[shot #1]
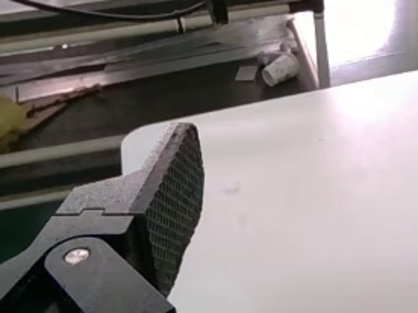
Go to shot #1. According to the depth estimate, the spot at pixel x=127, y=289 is 10.0 cm from the camera.
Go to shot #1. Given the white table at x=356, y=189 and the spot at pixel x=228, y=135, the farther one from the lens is the spot at pixel x=228, y=135.
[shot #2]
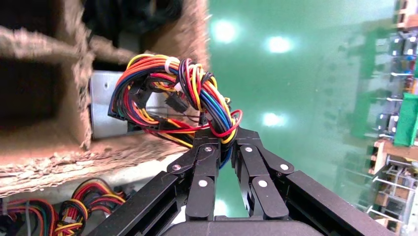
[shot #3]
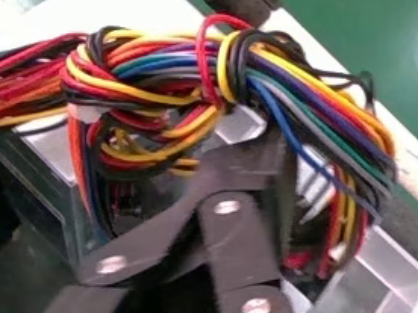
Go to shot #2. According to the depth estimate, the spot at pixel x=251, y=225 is 6.5 cm from the camera.
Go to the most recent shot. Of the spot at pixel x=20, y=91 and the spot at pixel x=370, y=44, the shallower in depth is the spot at pixel x=20, y=91.
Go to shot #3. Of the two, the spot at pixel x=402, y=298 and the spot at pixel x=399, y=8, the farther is the spot at pixel x=399, y=8.
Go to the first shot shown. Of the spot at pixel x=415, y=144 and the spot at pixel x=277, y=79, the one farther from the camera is the spot at pixel x=277, y=79.
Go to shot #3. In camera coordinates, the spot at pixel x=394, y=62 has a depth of 134.7 cm.
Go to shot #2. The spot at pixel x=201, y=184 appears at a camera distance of 8.8 cm.
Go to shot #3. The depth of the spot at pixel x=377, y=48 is 134.6 cm.
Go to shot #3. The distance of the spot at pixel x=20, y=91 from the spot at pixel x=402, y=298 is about 25.3 cm.
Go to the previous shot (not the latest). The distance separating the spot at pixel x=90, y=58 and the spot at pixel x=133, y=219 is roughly 17.1 cm.
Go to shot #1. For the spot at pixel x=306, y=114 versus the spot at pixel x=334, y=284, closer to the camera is the spot at pixel x=334, y=284.
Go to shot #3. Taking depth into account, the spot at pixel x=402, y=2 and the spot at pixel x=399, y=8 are 1.9 cm apart.
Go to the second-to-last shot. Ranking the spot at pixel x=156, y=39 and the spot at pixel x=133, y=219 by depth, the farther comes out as the spot at pixel x=156, y=39.
